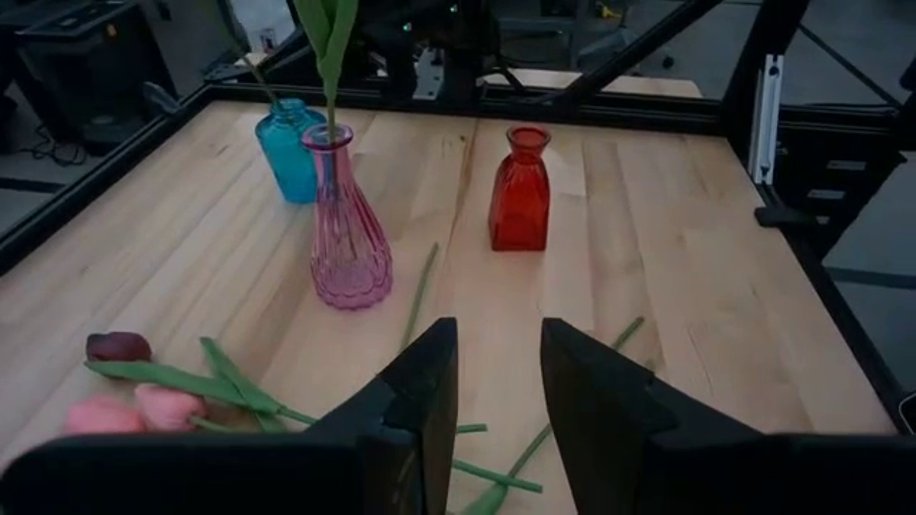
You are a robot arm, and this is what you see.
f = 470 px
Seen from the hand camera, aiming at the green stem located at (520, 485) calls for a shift down.
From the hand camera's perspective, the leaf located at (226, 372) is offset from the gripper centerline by 0.133 metres down.
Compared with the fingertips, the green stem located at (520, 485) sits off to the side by 0.026 metres to the right.
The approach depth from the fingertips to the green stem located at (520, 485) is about 0.124 metres.
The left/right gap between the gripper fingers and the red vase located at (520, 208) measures 0.042 metres to the right.
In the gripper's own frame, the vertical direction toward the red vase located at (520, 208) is down.
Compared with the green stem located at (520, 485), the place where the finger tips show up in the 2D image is higher.
